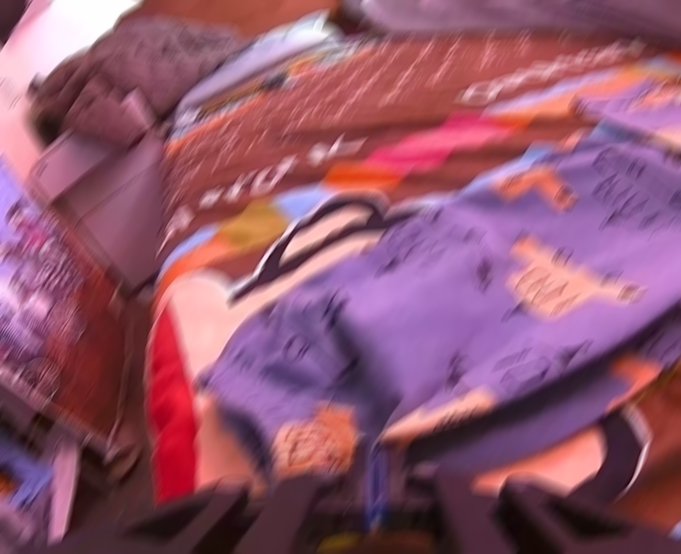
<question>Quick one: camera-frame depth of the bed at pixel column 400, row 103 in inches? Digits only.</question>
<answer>26.1</answer>
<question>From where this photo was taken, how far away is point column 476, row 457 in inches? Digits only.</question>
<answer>6.1</answer>
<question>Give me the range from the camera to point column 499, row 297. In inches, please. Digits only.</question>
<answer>8.7</answer>
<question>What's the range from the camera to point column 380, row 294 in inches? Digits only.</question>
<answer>8.7</answer>
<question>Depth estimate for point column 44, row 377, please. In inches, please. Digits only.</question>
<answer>27.7</answer>
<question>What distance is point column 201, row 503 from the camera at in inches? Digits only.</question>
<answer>3.1</answer>
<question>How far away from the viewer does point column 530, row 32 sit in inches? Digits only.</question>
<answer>32.2</answer>
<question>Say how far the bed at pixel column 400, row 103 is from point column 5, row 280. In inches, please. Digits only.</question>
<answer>32.2</answer>
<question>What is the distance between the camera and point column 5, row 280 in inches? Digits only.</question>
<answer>28.3</answer>
